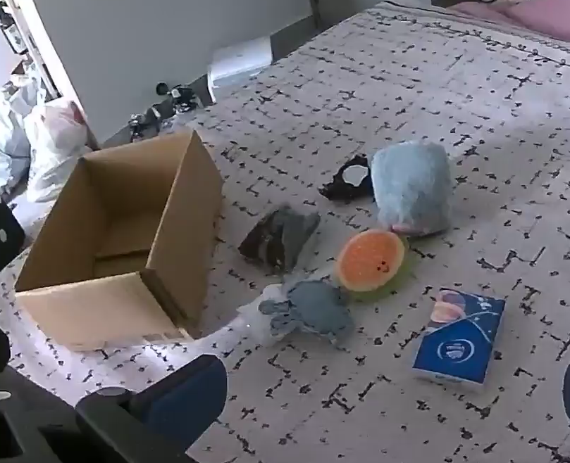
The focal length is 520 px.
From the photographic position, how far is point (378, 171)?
43.9 cm

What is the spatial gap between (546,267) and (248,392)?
0.846 feet

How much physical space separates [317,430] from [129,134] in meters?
1.417

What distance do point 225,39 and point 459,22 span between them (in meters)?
1.139

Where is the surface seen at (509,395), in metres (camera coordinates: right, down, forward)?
(0.152, 0.115, 0.329)

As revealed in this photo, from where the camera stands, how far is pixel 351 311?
418 millimetres

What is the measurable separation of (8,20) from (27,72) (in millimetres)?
234

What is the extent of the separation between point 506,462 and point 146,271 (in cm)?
29.3

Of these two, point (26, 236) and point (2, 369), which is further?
point (26, 236)

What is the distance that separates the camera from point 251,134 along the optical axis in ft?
2.148

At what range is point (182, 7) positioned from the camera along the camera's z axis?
1.534 m

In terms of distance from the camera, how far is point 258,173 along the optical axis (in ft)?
1.962

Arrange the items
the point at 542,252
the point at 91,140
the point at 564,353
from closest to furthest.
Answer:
the point at 564,353 < the point at 542,252 < the point at 91,140

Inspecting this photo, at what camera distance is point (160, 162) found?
1.826 ft

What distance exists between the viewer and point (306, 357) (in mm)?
407

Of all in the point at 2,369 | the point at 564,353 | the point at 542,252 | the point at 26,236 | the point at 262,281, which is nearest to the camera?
the point at 2,369

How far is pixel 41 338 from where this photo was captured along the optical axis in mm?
520

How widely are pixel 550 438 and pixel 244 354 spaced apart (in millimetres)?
246

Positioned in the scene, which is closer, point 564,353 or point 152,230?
point 564,353

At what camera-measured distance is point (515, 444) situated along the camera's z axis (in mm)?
304

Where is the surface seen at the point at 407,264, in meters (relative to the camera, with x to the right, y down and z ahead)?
(0.102, 0.027, 0.430)

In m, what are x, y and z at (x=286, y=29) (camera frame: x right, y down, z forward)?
(-0.016, -0.725, 1.804)
